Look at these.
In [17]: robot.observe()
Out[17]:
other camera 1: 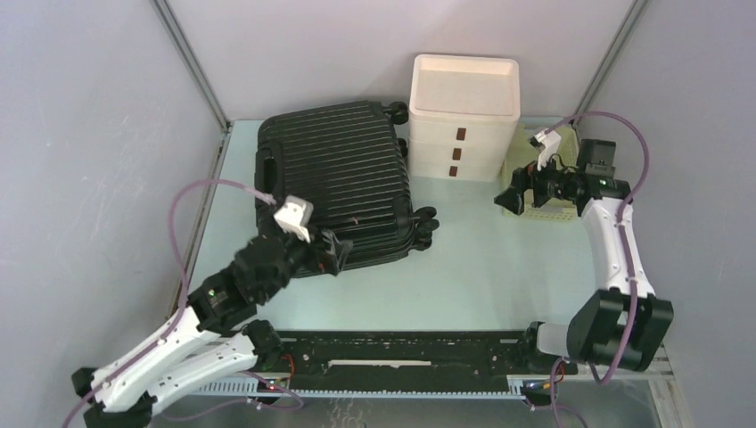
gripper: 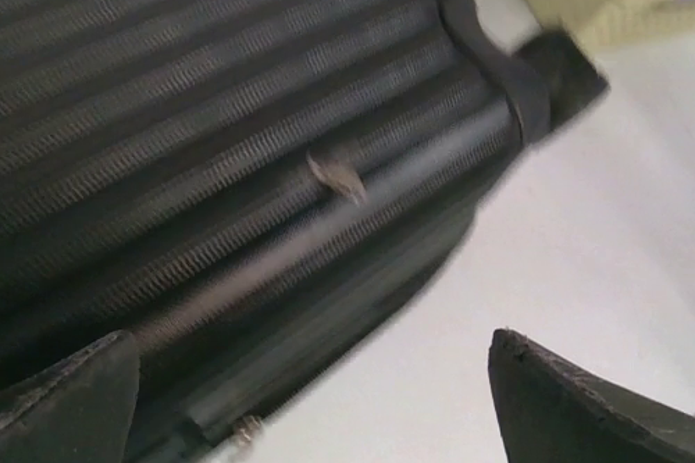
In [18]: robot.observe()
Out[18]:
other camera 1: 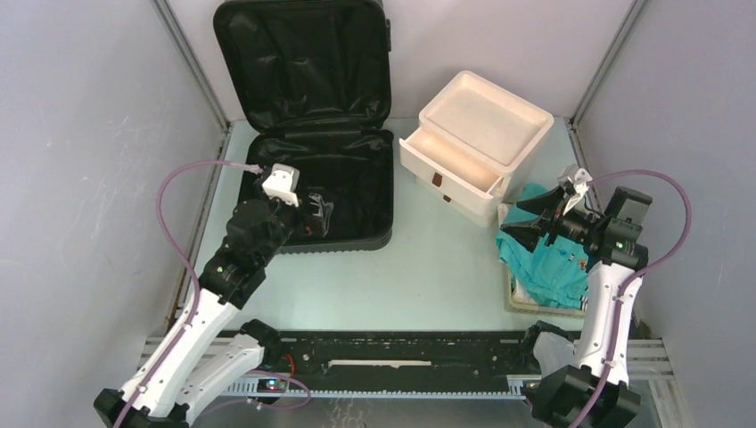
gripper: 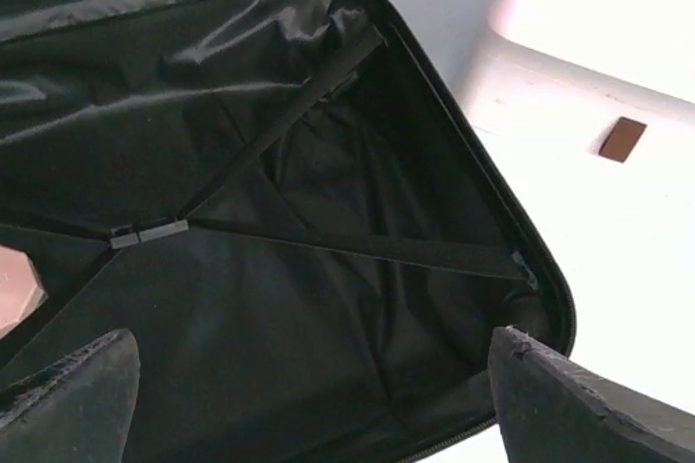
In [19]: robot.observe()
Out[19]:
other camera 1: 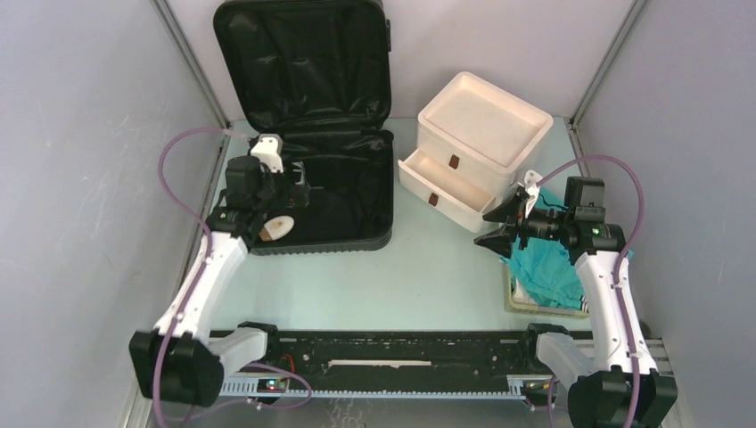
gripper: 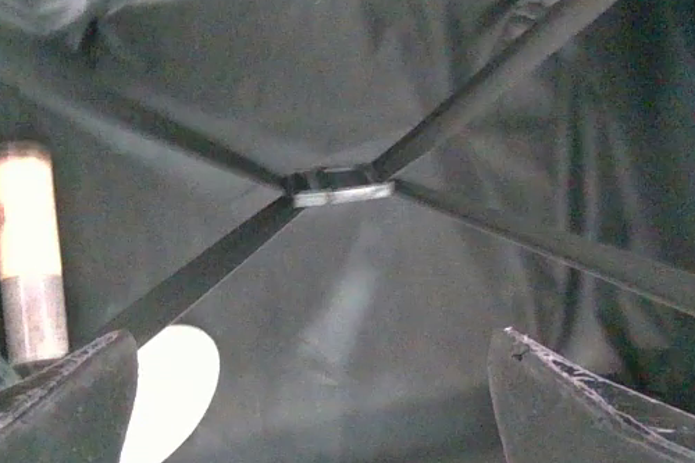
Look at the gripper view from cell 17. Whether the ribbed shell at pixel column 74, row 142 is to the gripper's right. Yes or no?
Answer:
no
